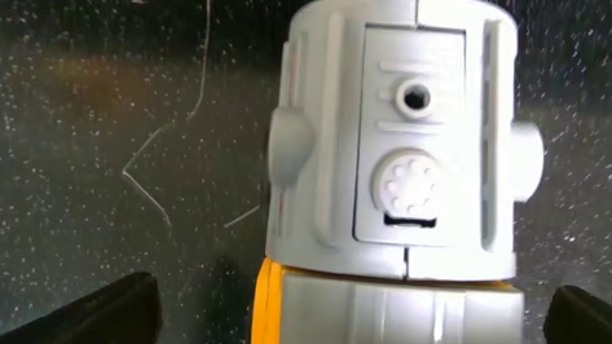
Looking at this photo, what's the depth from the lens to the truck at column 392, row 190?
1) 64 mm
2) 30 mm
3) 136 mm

1

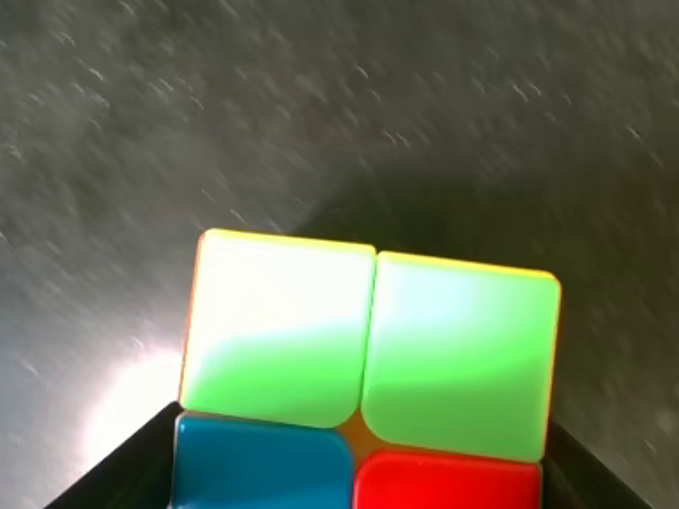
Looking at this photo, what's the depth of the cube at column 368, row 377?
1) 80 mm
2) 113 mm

1

